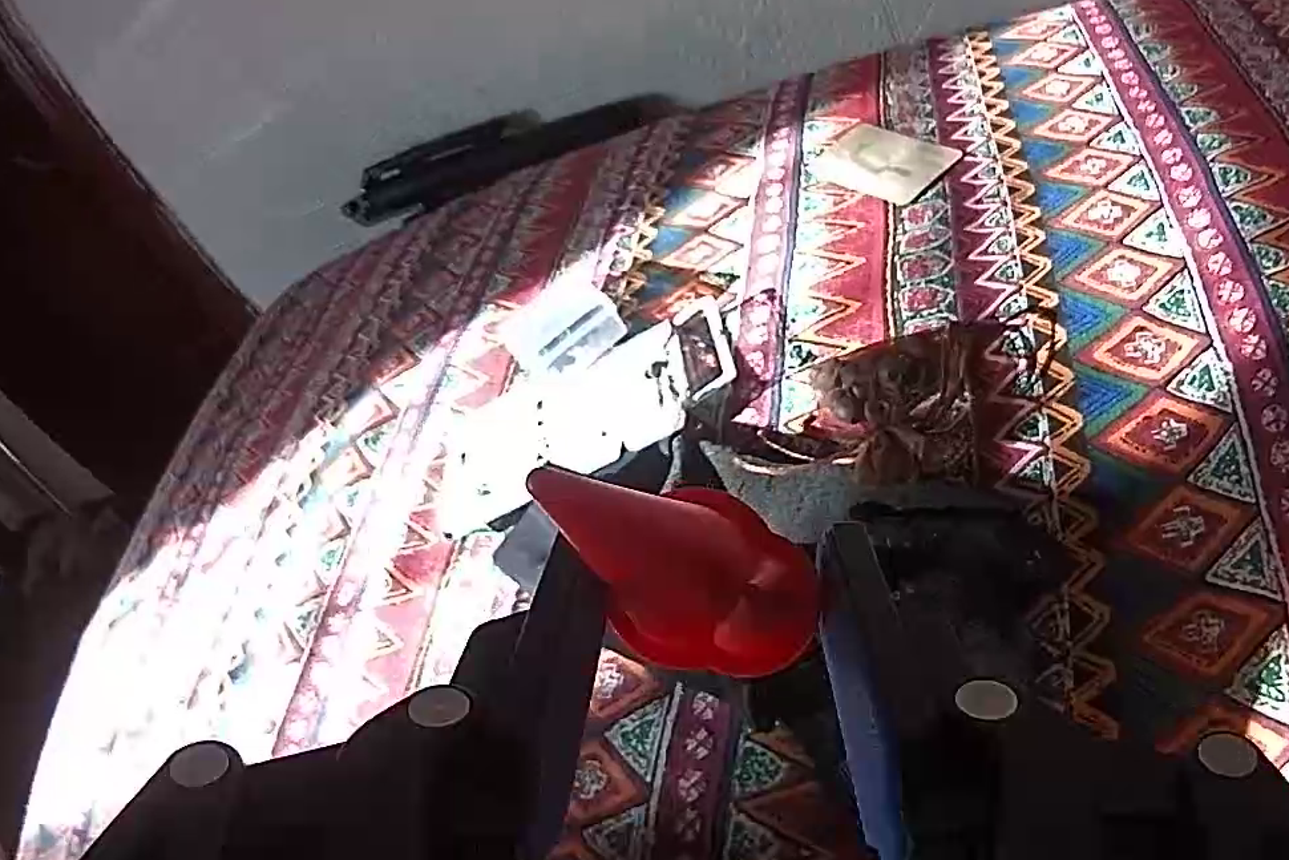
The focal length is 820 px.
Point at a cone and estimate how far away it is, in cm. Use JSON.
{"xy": [690, 573], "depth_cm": 10.6}
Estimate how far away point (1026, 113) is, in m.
0.426
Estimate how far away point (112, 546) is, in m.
1.416
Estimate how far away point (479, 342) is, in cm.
49.1
